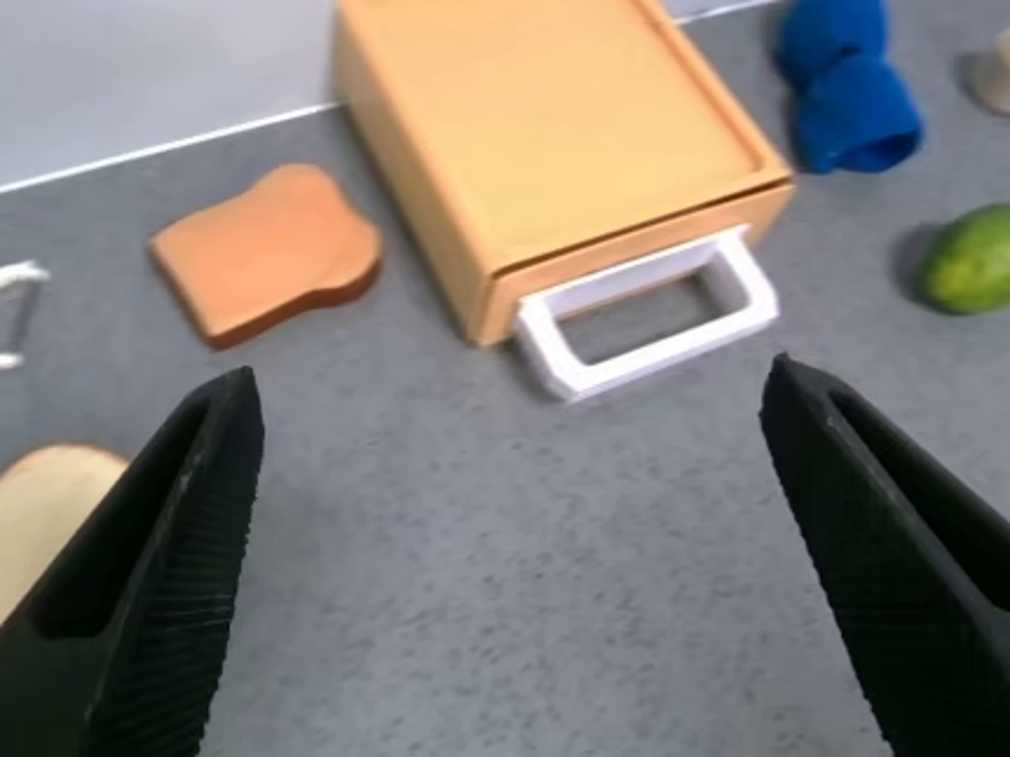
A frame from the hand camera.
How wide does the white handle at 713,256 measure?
Something like 6.2 cm.
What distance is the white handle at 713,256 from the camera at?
Its depth is about 44.9 cm.
